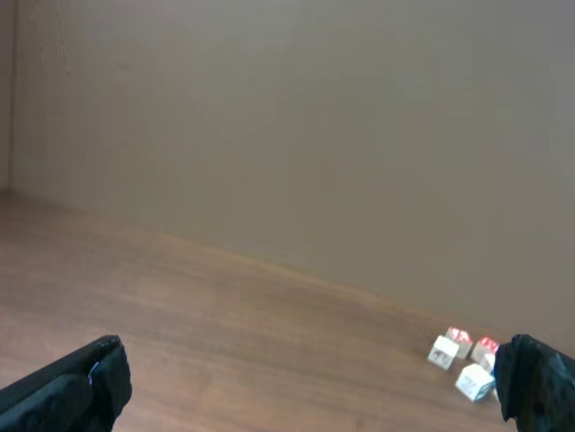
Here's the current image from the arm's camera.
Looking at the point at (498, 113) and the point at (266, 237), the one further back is the point at (266, 237).
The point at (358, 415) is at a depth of 425 mm.
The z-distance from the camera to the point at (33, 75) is 646 mm.
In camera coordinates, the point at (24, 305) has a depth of 465 mm.
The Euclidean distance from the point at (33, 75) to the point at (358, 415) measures 685 mm.
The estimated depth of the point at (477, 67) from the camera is 534 mm.
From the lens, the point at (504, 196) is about 589 mm away.
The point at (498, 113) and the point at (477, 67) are 74 mm apart.
